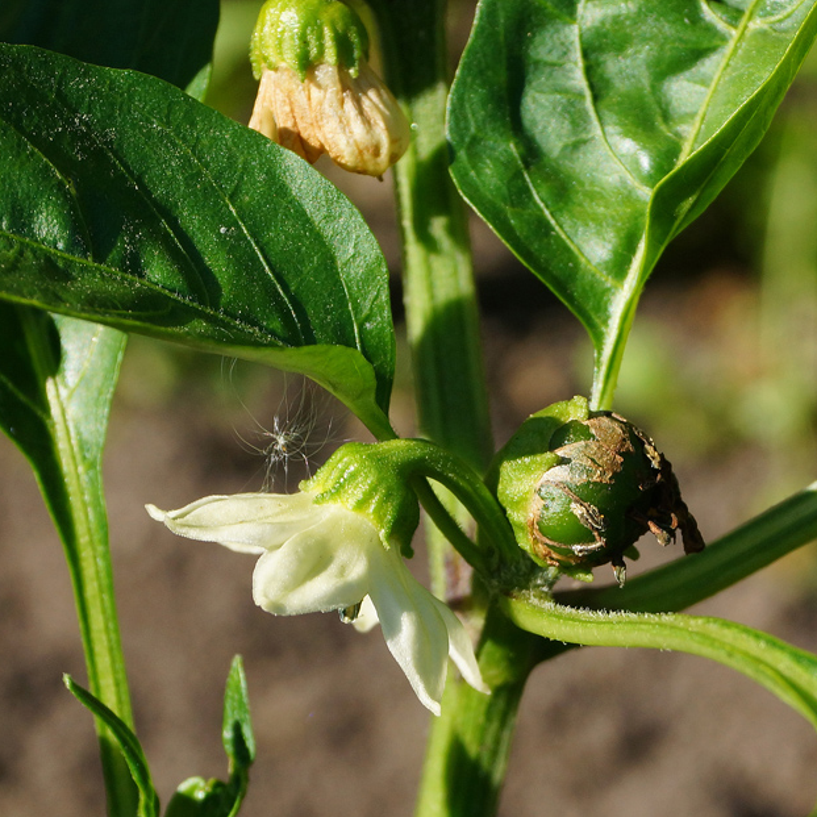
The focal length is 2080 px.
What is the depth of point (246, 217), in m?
0.161
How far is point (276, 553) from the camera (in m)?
0.161
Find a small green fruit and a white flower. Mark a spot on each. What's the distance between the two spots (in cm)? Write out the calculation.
Small green fruit: pixel (588, 488), depth ≈ 16.0 cm
White flower: pixel (333, 578), depth ≈ 16.0 cm
Gap across the image ≈ 2.1 cm
Depth gap = 16.0 − 16.0 = 0.0 cm
Total distance = √(gap across the image² + depth gap²) = √(2.1² + 0.0²) = 2.1 cm
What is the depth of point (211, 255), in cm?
15.9
